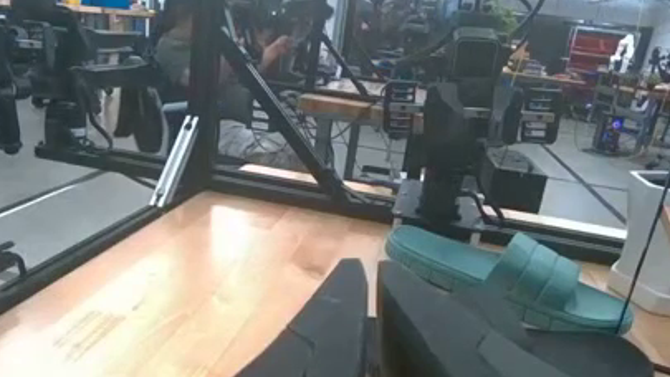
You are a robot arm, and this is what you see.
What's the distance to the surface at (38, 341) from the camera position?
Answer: 40.2 cm
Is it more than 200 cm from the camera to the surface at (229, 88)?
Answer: no
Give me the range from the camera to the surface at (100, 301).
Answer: 47.1 cm
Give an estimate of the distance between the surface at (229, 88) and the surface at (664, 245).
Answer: 60.8 cm
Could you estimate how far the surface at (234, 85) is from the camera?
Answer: 82.3 cm
